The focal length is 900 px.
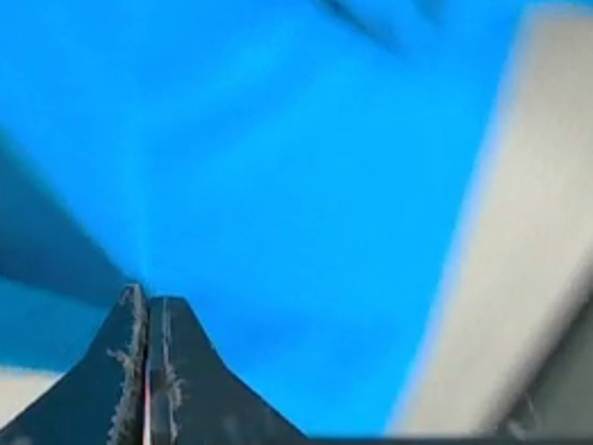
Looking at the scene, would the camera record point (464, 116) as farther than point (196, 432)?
Yes

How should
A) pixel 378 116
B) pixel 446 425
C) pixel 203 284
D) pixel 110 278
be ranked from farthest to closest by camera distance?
pixel 446 425, pixel 378 116, pixel 203 284, pixel 110 278

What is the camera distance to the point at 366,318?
44.4 cm

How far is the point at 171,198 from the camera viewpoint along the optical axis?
389 mm

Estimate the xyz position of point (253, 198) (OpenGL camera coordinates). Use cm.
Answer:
(-2.0, 1.1, -40.8)

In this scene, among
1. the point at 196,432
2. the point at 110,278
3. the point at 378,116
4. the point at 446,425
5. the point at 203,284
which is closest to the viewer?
the point at 196,432

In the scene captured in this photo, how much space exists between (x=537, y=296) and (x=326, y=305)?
4.91 inches

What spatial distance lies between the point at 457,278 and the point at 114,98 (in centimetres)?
20.2

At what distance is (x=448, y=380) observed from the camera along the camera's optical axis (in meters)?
0.476

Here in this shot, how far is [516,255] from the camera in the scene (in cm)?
48.0

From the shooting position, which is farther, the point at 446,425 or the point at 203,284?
the point at 446,425

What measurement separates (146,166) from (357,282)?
4.83 inches

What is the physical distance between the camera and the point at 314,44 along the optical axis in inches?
16.00

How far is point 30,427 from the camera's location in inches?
3.42

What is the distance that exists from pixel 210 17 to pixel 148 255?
10.7 centimetres

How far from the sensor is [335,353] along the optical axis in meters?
0.437

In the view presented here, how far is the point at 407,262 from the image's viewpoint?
45.0cm

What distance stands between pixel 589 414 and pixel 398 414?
118mm

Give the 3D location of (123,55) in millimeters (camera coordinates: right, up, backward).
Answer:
(-72, 70, -366)

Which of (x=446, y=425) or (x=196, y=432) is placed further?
(x=446, y=425)

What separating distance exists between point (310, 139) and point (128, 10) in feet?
0.343

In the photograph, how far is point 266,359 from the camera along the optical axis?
418 millimetres

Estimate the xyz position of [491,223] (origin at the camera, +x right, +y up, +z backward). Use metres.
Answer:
(0.097, 0.000, -0.470)
